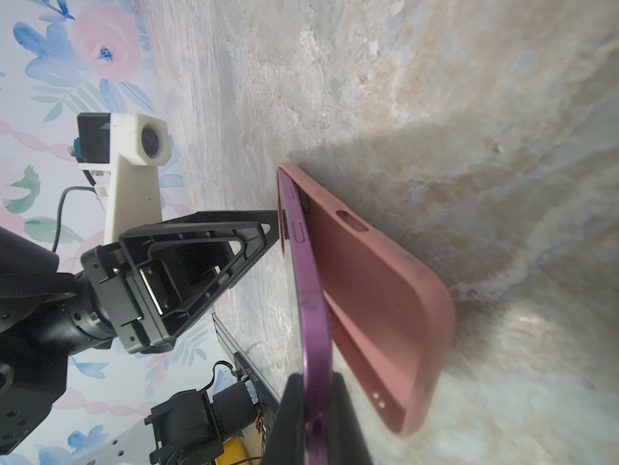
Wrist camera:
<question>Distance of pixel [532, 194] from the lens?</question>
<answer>Approximately 0.081 meters.</answer>
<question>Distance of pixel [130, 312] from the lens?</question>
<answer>Approximately 0.162 meters.</answer>
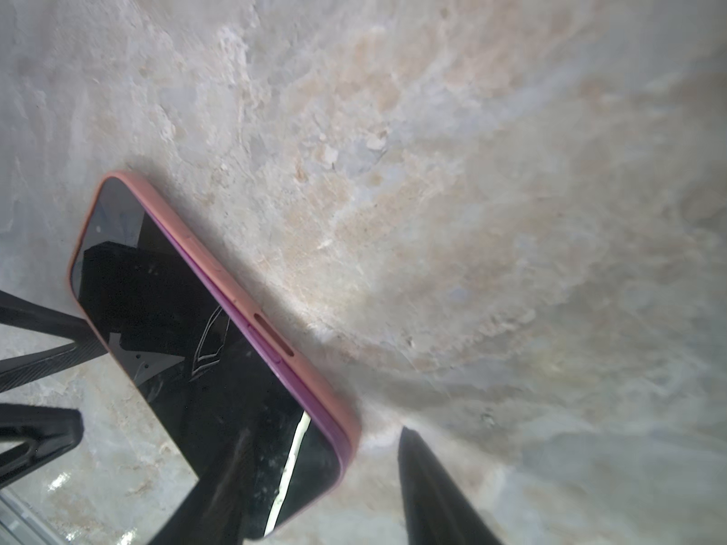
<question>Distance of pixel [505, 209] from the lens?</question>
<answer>Approximately 0.095 meters.</answer>
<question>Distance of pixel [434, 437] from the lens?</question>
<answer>Approximately 0.113 meters.</answer>
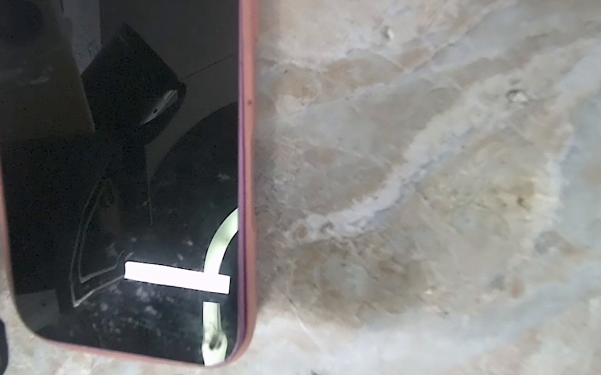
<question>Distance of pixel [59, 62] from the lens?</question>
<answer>Approximately 0.106 meters.</answer>
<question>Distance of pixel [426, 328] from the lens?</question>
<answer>Approximately 0.128 meters.</answer>
